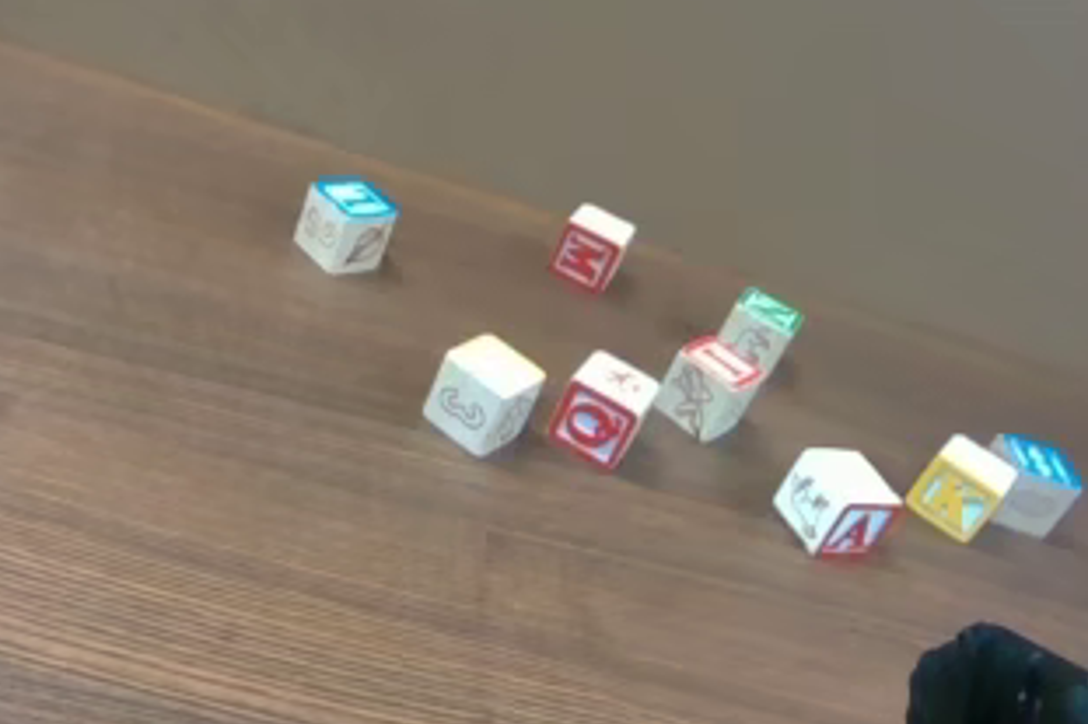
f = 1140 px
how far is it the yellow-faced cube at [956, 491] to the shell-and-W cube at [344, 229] 28.3 cm
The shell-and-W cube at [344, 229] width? 4.0 cm
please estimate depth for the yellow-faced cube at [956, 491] 47.8 cm
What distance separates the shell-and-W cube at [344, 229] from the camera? 49.6 cm
